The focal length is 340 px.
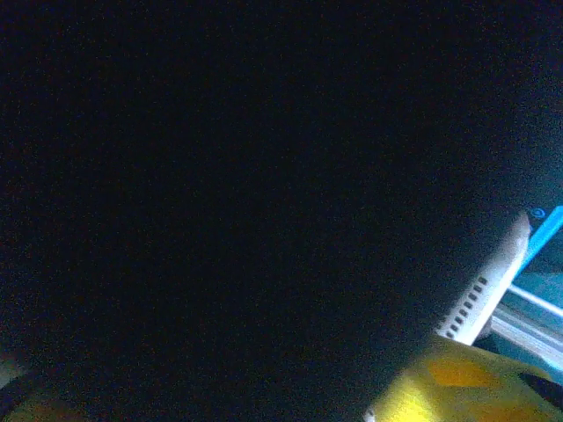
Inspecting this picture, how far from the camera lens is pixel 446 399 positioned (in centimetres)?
5.7

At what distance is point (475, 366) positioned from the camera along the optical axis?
66mm

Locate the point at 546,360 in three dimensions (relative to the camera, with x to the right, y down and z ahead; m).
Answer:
(0.488, 0.277, 0.624)

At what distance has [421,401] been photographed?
0.182 ft

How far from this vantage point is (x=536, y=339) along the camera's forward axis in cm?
63.2

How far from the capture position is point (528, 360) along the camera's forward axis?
0.635m

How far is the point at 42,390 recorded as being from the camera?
0.192ft

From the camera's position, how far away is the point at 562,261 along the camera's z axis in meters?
0.524

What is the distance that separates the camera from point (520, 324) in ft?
2.111

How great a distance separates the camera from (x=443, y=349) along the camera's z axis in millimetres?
72

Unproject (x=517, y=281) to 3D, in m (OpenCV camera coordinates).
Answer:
(0.422, 0.128, 0.606)

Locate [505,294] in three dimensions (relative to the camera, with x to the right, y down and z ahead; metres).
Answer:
(0.425, 0.160, 0.643)
